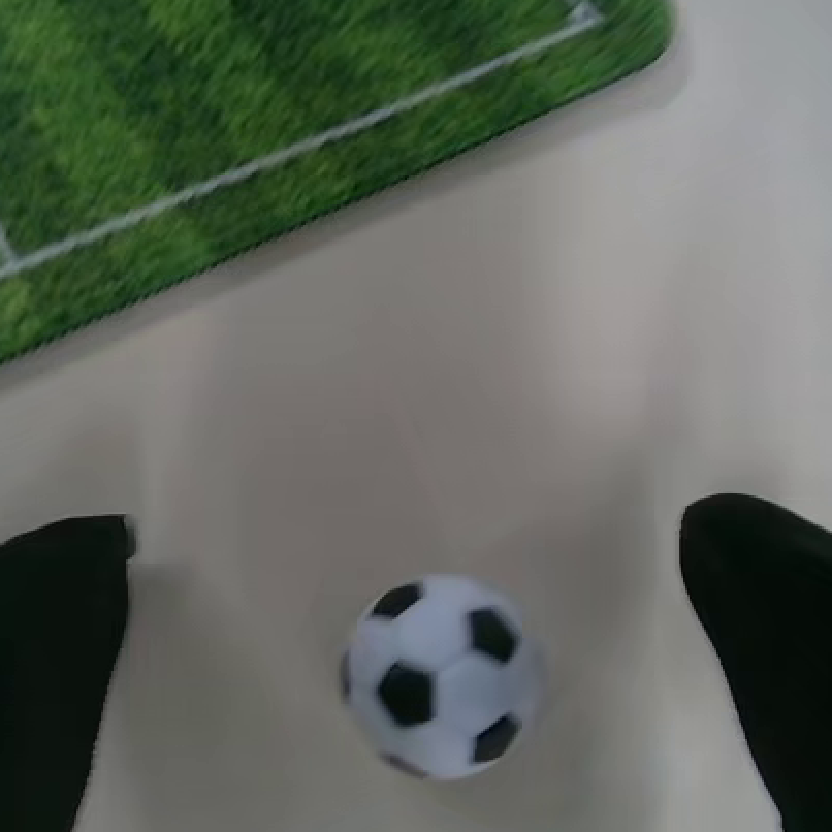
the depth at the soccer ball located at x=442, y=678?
8.0 centimetres.
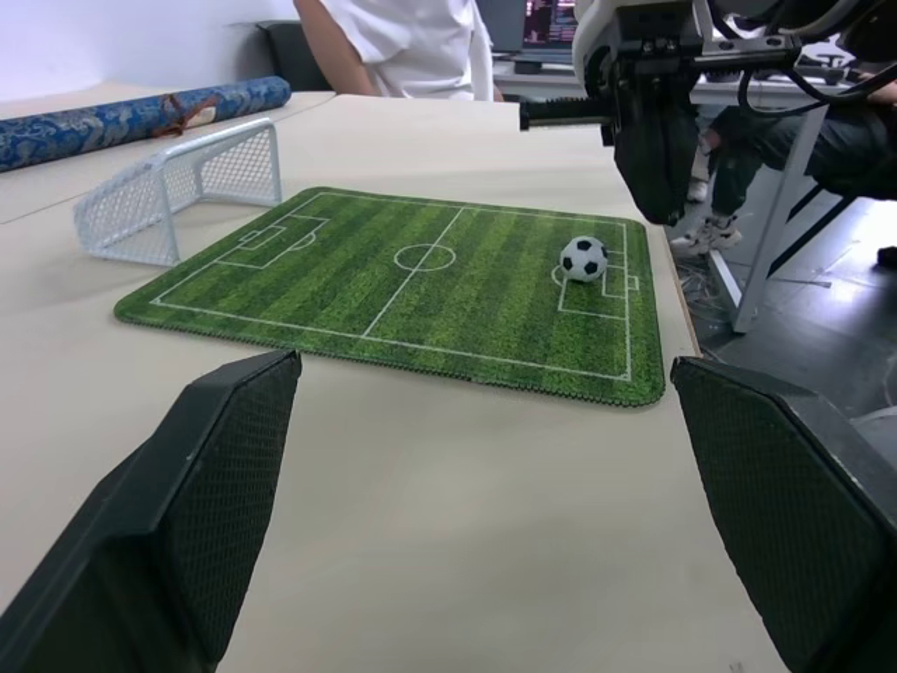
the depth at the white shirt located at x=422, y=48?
117.8 centimetres.
